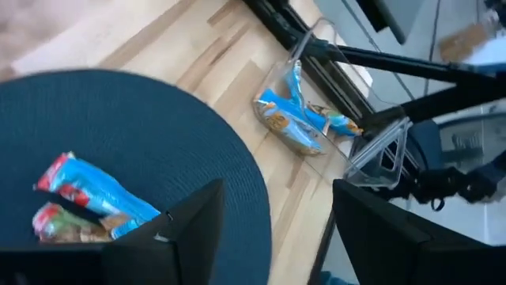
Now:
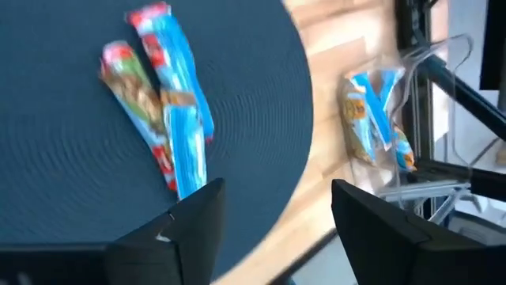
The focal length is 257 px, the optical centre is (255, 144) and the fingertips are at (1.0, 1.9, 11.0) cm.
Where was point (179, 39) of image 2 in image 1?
[92, 172]
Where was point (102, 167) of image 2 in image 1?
out of view
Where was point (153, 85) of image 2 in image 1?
[91, 221]
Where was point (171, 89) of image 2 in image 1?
[107, 214]
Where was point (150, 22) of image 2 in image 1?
[58, 176]
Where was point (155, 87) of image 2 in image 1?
[93, 221]
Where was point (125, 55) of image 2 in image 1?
[52, 214]
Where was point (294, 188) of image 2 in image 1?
[270, 218]
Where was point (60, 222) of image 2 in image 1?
out of view
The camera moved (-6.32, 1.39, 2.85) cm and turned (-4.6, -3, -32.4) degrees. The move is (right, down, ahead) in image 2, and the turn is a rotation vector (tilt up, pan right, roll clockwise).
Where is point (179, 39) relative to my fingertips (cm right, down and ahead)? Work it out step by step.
Match in image 1: (92, 172)
Lens distortion: small
Corrected for the turn = (92, 172) rotated by (4.6, 3, 32.4) degrees = (124, 66)
Disparity in x = 124 - 179 = -55 px
Pixels from centre = 124 - 255 = -131 px
Depth = (focal length × move right - pixels from centre × move ahead) / disparity = (257 × (-6.32) - (-131) × 2.85) / (-55) = (-1624.24 - (-373.35)) / (-55) = -1250.89 / (-55) = 22.7 cm
Right of the camera = (x - centre x) × depth / focal length = (179 - 255) × 22.7 / 257 = -6.7 cm
Down from the camera = (y - centre y) × depth / focal length = (39 - 144) × 22.7 / 257 = -9.3 cm
From the fingertips = (right, down, depth) - fingertips = (-6.7, -9.3, 22.7) - (1.0, 1.9, 11.0) = (-7.7, -11.2, 11.7) cm
Would the fingertips close on that exact spot? no
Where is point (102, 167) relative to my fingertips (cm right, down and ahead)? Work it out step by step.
Match in image 1: out of view, so can't triangulate
Depth ≈ 22.2 cm
Right of the camera = (x - centre x) × depth / focal length = (102 - 255) × 22.2 / 257 = -13.2 cm
Down from the camera = (y - centre y) × depth / focal length = (167 - 144) × 22.2 / 257 = 2.0 cm
From the fingertips = (right, down, depth) - fingertips = (-13.2, 2.0, 22.2) - (1.0, 1.9, 11.0) = (-14.2, 0.1, 11.2) cm
Would the fingertips close on that exact spot? no
